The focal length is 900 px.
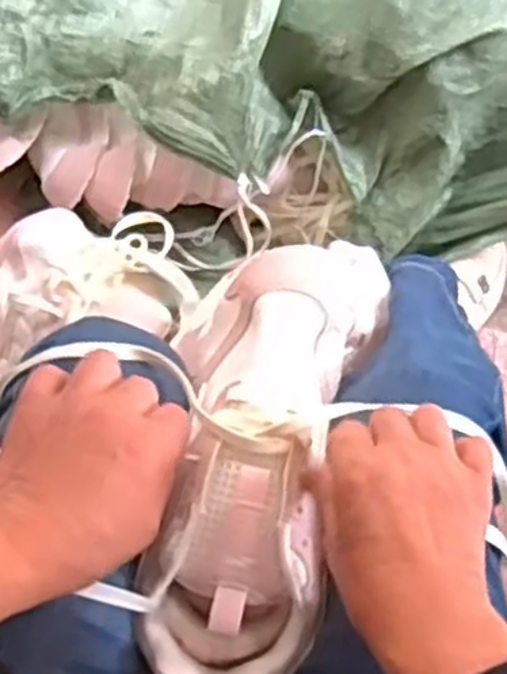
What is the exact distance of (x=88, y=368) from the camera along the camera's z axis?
1.443ft

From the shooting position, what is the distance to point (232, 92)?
76.1 cm

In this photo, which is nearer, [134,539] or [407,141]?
[134,539]

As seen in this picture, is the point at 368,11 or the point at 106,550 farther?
the point at 368,11

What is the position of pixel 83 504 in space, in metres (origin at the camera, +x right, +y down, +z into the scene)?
(-0.070, 0.069, 0.381)

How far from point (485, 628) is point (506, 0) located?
575 millimetres

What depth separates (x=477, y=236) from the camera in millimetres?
889

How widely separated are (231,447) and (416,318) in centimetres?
21.9

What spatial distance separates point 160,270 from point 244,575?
0.32 metres

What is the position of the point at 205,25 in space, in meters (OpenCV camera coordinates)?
(-0.044, -0.287, 0.813)

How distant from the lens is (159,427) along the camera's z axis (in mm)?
420

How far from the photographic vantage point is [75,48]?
82.5 cm

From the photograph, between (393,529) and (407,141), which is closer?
(393,529)

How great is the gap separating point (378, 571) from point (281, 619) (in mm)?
129

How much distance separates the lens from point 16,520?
1.203ft

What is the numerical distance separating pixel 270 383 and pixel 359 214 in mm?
423

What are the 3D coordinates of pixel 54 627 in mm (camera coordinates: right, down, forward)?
(-95, 139, 449)

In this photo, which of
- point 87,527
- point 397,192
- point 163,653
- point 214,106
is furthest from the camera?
point 397,192

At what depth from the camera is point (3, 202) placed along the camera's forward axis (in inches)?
38.71

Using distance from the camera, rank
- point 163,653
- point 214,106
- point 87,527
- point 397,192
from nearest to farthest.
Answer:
point 87,527 < point 163,653 < point 214,106 < point 397,192

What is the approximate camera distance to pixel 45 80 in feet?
2.75

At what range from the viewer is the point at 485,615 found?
36.9 cm

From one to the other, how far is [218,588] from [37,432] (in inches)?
5.09
